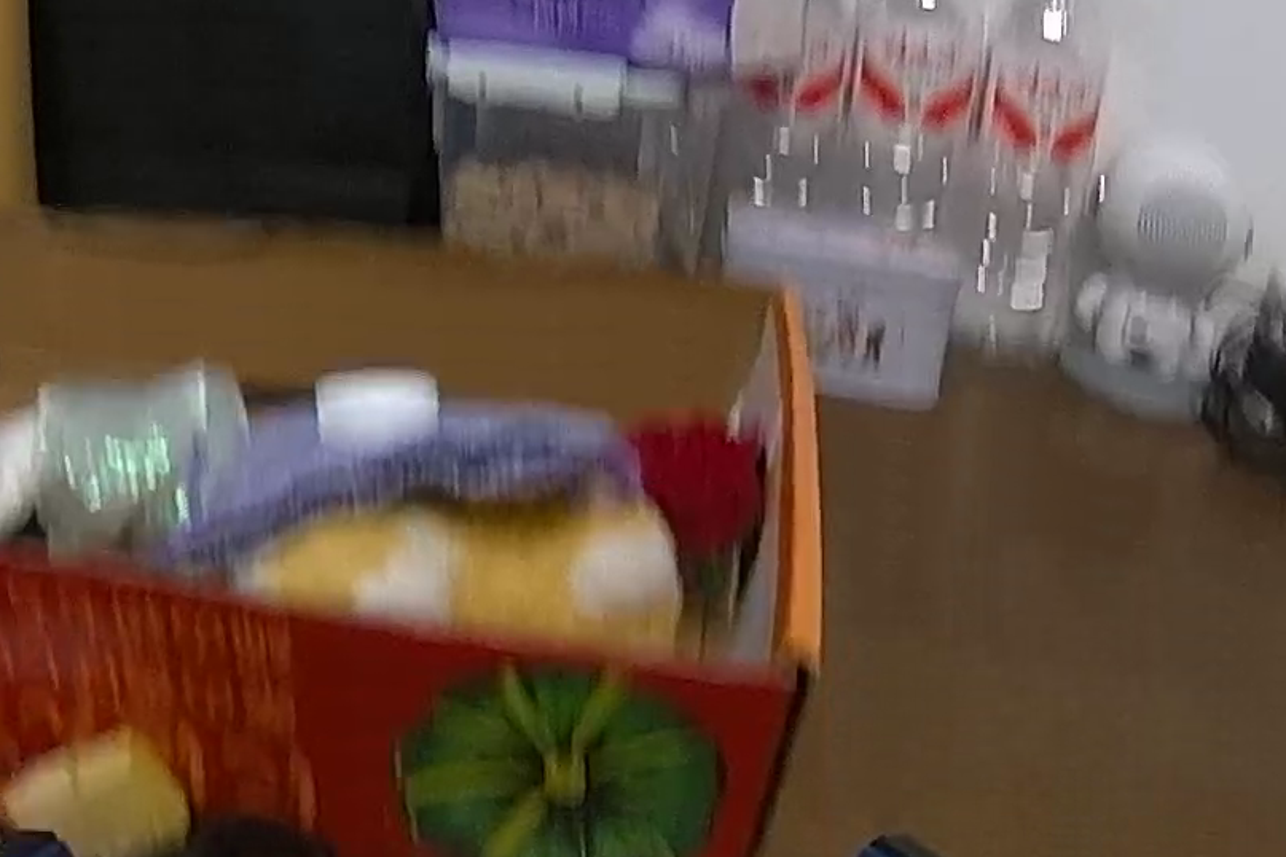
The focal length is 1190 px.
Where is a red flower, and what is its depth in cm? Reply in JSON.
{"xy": [706, 483], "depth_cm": 30.3}
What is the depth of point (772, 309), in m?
0.377
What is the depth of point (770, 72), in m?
0.473
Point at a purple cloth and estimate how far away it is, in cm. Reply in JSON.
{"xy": [451, 451], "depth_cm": 23.5}
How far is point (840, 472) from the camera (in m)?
0.426
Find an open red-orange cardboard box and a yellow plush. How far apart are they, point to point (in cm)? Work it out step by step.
Open red-orange cardboard box: pixel (148, 658), depth ≈ 21.7 cm
Yellow plush: pixel (467, 571), depth ≈ 24.0 cm
Difference in the image plane ≈ 6.2 cm
Depth difference = 24.0 − 21.7 = 2.3 cm
Total distance = √(difference in the image plane² + depth difference²) = √(6.2² + 2.3²) = 6.6 cm
